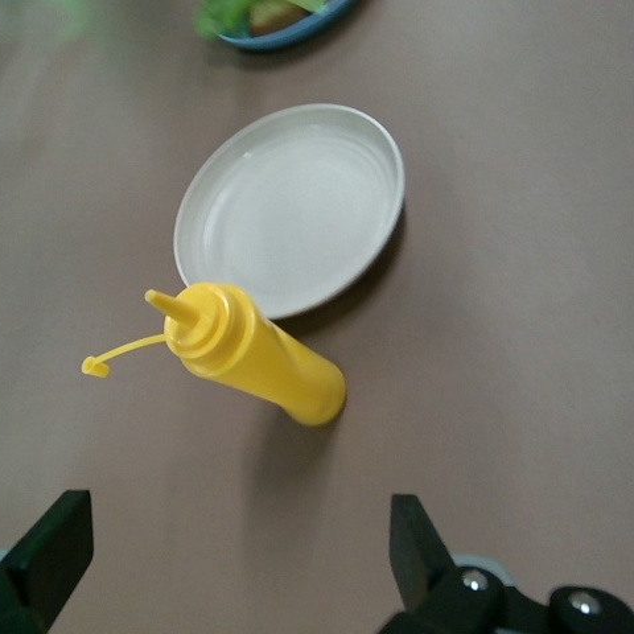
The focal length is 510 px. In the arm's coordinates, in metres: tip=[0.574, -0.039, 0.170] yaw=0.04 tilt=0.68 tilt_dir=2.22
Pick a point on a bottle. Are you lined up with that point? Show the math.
Bottle: at (227, 344)
Spot straight below the gripper: (382, 524)
Offset right in the picture ≈ -0.021 m
Offset up in the picture ≈ 0.068 m
Picture right, in the arm's axes = (cos(yaw), sin(yaw)) = (cos(0.04), sin(0.04)) = (0.999, 0.040)
Picture up, in the arm's axes = (-sin(yaw), cos(yaw)) = (-0.040, 0.999)
Move = offset right * picture right + offset up * picture up = -0.021 * (0.999, 0.040) + 0.068 * (-0.040, 0.999) = (-0.024, 0.067) m
Goal = tip + move = (0.574, -0.039) + (-0.024, 0.067) = (0.550, 0.028) m
Distance to move = sqrt((-0.024)^2 + 0.067^2) = 0.071 m
Lined up (within 0.02 m)? 0.071 >= 0.02, so no
